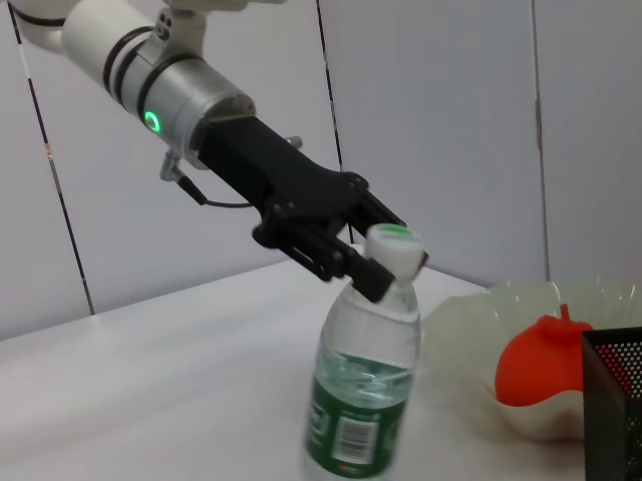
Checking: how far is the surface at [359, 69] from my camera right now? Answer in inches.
From where the picture was taken, the surface at [359, 69] is about 33.3in away.
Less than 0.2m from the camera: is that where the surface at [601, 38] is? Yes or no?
no
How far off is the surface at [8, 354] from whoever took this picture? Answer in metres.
From the lens, the surface at [8, 354] is about 0.742m away.
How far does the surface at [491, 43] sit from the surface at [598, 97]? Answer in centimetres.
The actual distance between the surface at [598, 97] and the surface at [491, 43] is close to 13.8cm.
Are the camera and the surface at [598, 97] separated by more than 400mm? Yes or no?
yes
